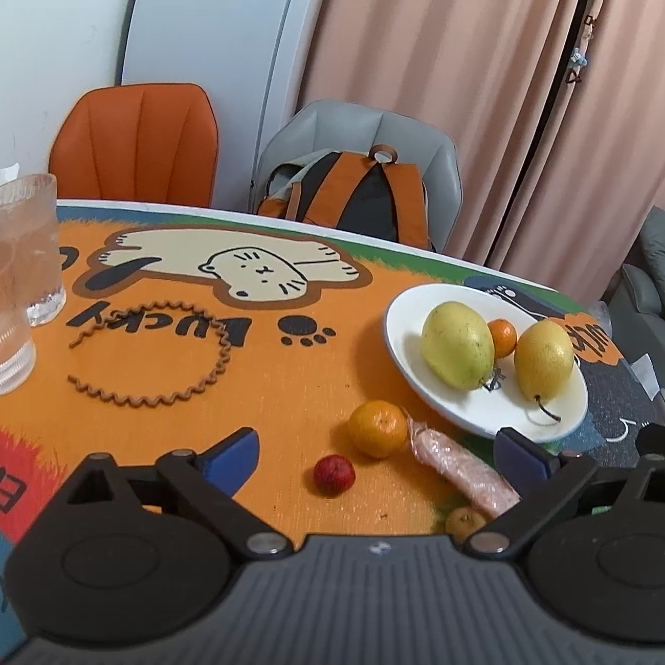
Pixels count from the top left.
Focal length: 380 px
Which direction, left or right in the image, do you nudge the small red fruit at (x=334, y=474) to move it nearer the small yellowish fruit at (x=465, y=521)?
Right
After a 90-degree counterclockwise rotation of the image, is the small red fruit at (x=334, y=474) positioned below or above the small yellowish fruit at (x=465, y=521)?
Below
